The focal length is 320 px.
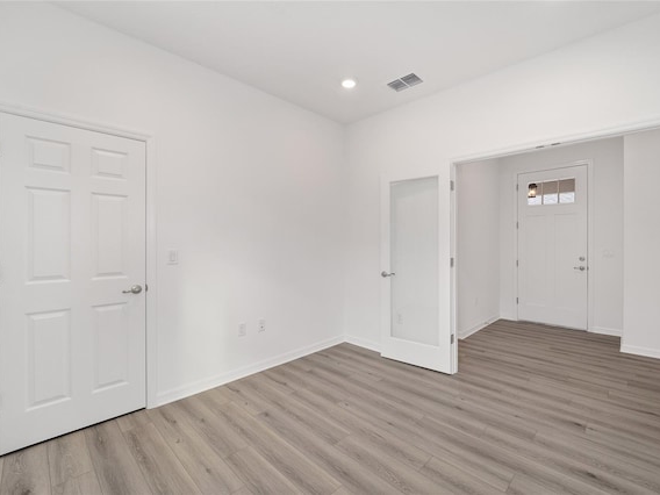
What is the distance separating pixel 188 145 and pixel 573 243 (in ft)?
17.6

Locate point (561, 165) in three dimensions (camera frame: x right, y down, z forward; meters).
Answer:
(3.58, -1.26, 4.84)

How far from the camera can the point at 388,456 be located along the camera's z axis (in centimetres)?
203

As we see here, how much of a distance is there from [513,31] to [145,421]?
4053mm

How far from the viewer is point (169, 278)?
2.78 m

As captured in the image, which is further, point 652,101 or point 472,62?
point 472,62

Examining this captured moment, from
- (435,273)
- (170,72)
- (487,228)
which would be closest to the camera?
(170,72)

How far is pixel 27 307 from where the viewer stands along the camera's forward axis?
2168mm

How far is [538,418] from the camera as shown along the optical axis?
2376 mm

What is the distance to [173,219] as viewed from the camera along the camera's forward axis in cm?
279

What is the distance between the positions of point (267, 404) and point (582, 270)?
4.82 meters

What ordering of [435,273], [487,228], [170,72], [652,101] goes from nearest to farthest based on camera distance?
[652,101]
[170,72]
[435,273]
[487,228]

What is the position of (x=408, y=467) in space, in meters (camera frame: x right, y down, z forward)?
(0.47, 1.32, 1.92)

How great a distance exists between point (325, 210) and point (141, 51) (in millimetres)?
2341

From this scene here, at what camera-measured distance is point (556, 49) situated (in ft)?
8.50

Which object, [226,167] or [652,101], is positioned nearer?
[652,101]

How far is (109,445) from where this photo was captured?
2.19m

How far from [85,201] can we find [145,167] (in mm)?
497

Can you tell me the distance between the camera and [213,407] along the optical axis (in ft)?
8.78

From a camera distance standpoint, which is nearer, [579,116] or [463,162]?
[579,116]

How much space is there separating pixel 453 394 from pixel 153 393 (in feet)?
8.31

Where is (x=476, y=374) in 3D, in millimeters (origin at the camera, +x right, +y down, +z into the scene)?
(1490, 1285, 3205)

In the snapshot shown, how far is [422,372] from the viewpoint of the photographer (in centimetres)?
333
